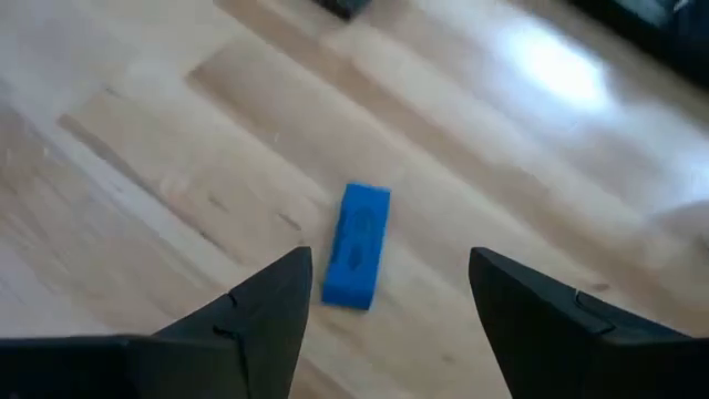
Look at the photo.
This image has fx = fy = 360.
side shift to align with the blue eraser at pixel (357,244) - 1.2 cm to the left
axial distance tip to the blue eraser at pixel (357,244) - 3.4 cm
